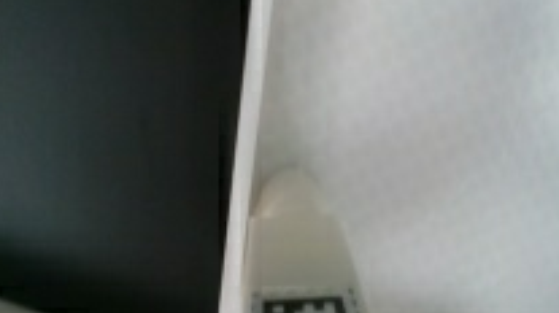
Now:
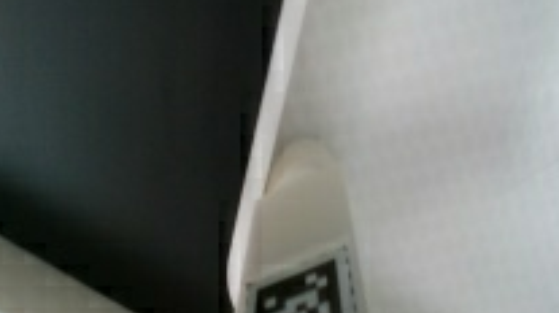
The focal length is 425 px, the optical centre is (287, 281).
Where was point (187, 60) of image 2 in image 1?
[162, 136]
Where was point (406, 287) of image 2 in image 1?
[401, 279]
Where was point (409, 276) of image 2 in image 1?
[402, 268]
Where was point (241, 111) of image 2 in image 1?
[219, 166]
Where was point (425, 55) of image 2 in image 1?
[391, 49]
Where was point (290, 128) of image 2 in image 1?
[267, 165]
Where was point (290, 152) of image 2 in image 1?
[269, 190]
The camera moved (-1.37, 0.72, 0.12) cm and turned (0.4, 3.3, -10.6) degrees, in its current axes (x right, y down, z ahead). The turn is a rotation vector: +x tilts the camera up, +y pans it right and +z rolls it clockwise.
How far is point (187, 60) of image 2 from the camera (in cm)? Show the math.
Match in image 1: (162, 136)
Lens distortion: small, but non-square pixels can throw off triangulation
Depth by eye: about 16.3 cm
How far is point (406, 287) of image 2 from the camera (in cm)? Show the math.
Match in image 1: (401, 279)
Lens distortion: small
Corrected for the turn = (401, 279) rotated by (-0.4, -3.3, 10.6) degrees = (373, 300)
Disparity in x = 373 - 406 = -33 px
Pixels from centre = 373 - 287 = 86 px
Depth = (focal length * move right - pixels from centre * move ahead) / disparity = (425 * (-1.37) - 86 * 0.12) / (-33) = (-582.25 - 10.32) / (-33) = -592.57 / (-33) = 18.0 cm
